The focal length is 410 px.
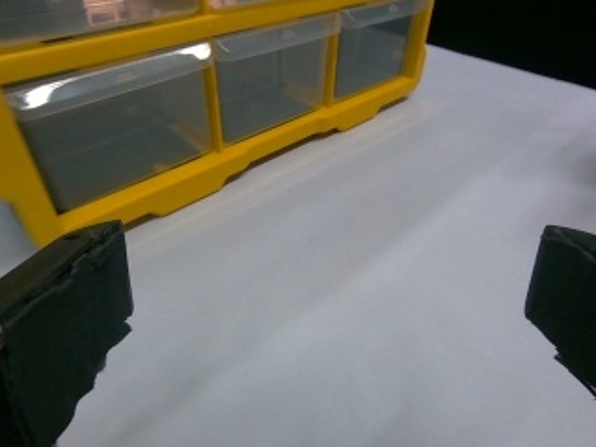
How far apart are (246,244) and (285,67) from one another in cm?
14.3

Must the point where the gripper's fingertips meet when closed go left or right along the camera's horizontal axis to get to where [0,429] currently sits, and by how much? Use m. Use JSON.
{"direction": "left", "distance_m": 0.051}

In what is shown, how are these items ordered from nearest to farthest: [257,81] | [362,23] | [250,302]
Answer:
1. [250,302]
2. [257,81]
3. [362,23]

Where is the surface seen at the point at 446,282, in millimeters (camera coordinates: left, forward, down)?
(-90, 248, 36)

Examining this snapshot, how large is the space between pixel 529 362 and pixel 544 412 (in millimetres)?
26

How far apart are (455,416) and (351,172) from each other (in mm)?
200

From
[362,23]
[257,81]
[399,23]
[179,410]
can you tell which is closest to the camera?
[179,410]

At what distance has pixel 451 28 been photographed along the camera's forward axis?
0.844 meters

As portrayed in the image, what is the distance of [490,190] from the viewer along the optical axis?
323 mm

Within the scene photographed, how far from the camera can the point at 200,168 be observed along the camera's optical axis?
11.38 inches

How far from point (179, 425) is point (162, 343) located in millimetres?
44

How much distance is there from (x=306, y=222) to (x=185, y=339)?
0.383 ft

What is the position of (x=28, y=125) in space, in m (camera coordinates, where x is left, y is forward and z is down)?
(0.141, 0.209, -0.051)

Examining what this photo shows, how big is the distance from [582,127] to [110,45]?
1.429 ft

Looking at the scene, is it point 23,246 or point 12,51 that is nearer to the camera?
point 12,51

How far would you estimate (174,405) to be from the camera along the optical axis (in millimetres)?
184

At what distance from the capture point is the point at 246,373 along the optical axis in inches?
7.80

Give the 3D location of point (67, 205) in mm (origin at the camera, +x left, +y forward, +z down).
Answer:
(141, 243, -11)

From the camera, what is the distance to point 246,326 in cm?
21.8

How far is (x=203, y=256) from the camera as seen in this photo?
0.257m

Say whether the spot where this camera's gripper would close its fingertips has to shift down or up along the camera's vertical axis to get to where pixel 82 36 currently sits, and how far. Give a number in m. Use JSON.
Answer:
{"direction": "up", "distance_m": 0.104}

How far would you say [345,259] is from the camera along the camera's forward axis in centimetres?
25.9

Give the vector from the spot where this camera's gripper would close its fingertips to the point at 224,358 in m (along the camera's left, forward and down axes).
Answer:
(0.045, 0.090, 0.061)

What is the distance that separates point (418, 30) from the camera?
40.1 centimetres

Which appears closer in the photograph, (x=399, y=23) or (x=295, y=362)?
(x=295, y=362)

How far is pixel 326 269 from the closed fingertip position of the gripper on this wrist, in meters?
0.141
